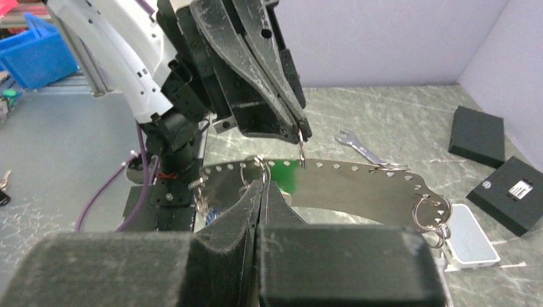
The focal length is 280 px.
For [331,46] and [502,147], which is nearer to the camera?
[502,147]

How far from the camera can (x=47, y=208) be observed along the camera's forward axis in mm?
492

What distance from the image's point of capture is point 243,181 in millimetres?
174

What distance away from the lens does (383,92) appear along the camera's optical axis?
760 millimetres

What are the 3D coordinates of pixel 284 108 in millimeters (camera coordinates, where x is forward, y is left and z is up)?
(159, -5, 25)

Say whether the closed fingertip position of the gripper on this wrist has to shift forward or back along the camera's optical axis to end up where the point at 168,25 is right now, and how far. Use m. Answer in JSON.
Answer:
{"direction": "forward", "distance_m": 0.130}

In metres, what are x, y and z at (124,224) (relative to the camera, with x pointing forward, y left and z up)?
(0.464, 0.255, -0.122)

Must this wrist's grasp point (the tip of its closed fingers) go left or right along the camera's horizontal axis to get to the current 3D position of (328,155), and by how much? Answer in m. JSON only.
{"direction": "right", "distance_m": 0.117}

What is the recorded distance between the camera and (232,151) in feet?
1.968

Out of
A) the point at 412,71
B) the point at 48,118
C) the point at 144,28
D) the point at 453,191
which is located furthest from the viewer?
the point at 412,71

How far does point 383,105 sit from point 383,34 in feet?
0.584

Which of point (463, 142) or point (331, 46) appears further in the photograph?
point (331, 46)

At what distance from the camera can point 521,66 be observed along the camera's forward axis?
24.53 inches

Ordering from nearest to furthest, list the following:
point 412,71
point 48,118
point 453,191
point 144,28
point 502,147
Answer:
point 144,28, point 453,191, point 502,147, point 48,118, point 412,71

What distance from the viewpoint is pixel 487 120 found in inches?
25.58

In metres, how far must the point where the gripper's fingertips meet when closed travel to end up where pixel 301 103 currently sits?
0.103

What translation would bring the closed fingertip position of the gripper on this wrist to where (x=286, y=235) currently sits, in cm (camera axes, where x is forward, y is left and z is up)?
(-11.6, -0.7, 0.9)

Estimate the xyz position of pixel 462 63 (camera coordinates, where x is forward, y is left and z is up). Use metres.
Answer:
(0.783, -0.530, 0.253)

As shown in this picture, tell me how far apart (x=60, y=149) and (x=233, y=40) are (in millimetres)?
598

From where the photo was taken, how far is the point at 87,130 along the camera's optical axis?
0.630 meters

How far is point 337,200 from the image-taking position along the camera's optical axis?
0.618ft

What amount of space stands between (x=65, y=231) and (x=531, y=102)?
0.955 meters

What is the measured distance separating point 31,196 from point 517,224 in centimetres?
87.0

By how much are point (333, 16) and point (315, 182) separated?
0.592m

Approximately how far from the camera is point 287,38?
26.90 inches

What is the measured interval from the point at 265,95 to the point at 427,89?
2.491 feet
